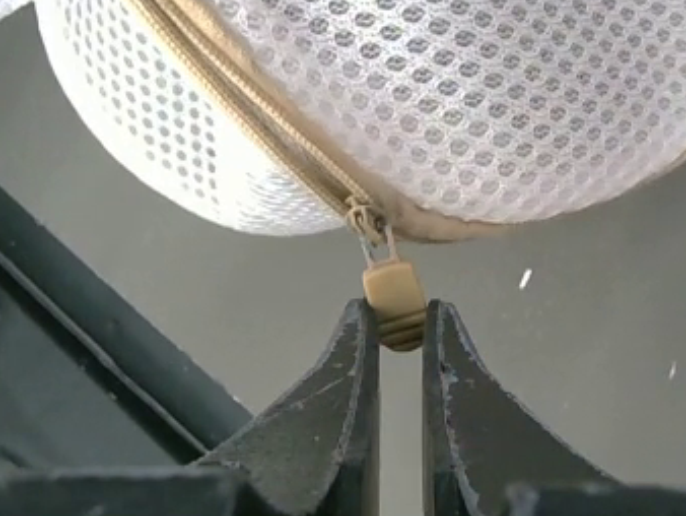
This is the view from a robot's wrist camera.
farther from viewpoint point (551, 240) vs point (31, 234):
point (31, 234)
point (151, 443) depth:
0.375 m
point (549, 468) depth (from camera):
0.077 m
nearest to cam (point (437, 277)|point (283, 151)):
point (283, 151)
